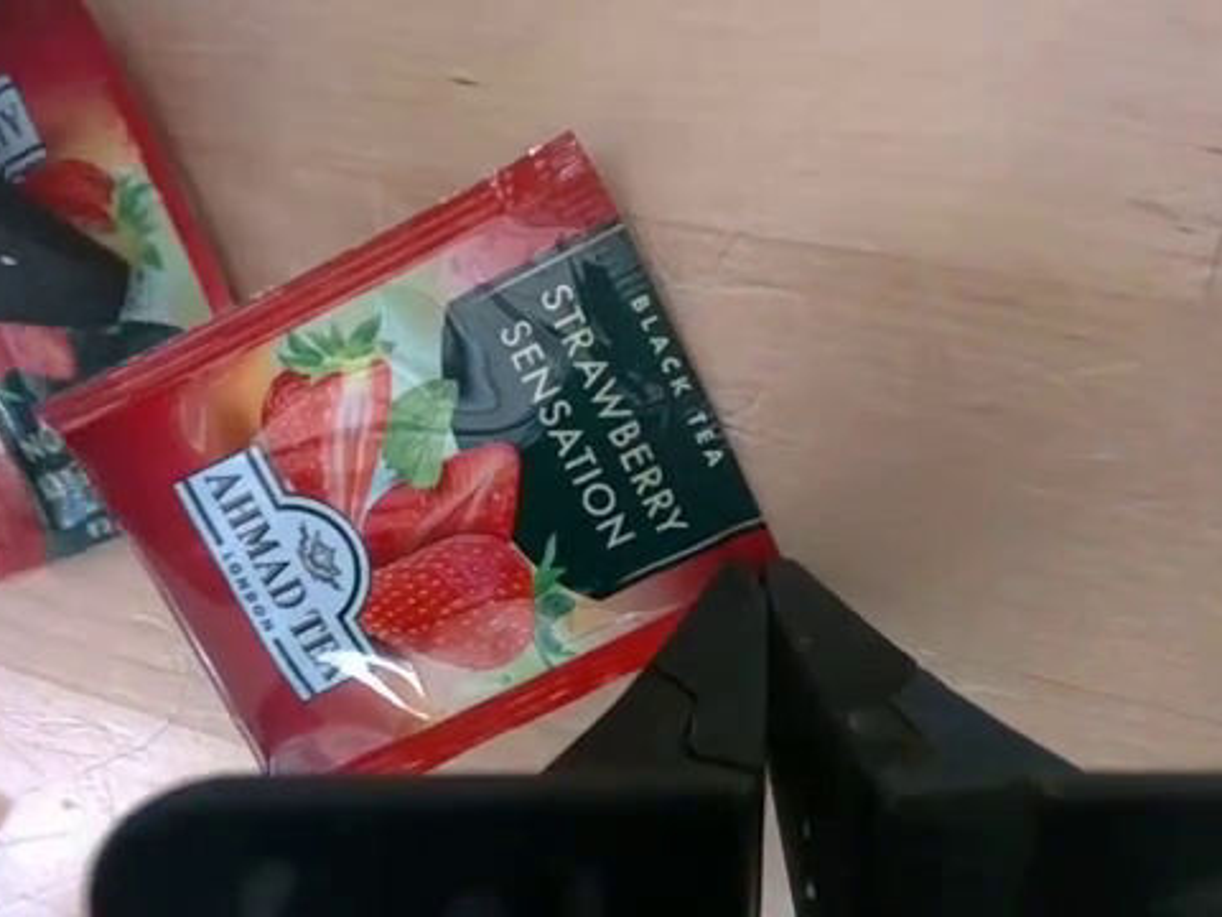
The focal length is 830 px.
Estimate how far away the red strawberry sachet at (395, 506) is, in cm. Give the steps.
Real size: about 7.2 cm
Edge pixels: (181, 618), (685, 357)
Size in pixels = sqrt((685 - 181)^2 + (618 - 357)^2) = 568 px
Distance from the camera = focal length * real size / size in pixels = 830 * 7.2 / 568 = 10.5 cm
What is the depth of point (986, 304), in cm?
9.0
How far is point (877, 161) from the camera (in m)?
0.091
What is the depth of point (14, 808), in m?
0.140
